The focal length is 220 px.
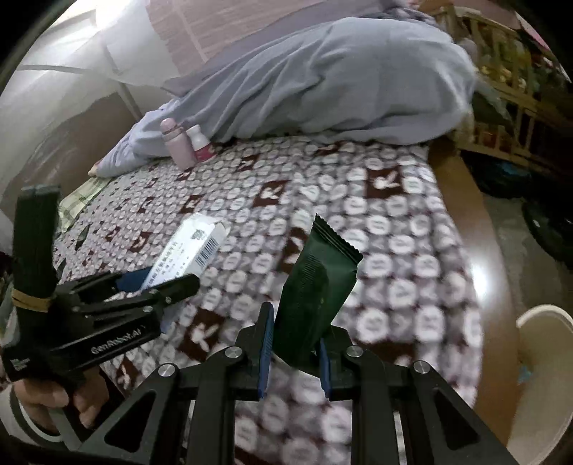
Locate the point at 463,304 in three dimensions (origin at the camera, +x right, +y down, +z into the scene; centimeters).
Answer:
(13.0, 3.7, 12.3)

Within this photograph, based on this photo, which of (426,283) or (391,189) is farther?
(391,189)

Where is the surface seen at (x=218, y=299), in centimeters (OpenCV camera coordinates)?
(-7.8, 5.1, 23.7)

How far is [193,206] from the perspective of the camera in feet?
1.36

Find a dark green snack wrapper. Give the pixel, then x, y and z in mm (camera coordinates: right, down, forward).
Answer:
(315, 290), at (12, 16, 96)

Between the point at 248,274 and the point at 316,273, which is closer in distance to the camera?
the point at 316,273

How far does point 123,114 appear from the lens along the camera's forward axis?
1.26 metres

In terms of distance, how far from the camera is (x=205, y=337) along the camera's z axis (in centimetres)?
20.6

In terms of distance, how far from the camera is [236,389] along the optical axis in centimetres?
6.5

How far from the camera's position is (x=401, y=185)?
0.23 meters

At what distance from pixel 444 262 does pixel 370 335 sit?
0.09m

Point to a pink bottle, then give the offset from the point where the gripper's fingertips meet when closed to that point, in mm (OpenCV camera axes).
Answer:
(176, 142), offset (-309, -342, 367)

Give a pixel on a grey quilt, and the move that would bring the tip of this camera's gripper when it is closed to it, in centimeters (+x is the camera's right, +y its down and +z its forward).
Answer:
(322,78), offset (4.9, -29.4, 11.7)

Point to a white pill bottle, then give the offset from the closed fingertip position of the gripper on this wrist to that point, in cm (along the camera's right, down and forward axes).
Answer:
(201, 142), offset (-22.6, -32.3, 35.8)

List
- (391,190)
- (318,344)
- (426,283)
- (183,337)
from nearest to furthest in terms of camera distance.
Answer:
(318,344), (426,283), (183,337), (391,190)

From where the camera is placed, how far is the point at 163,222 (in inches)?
16.46

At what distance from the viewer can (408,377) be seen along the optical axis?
0.06 metres

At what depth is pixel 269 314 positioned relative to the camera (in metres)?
0.11

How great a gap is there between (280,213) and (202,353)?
0.653 ft

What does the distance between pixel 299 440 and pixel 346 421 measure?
0.120 feet

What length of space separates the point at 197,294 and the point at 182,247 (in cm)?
8.9
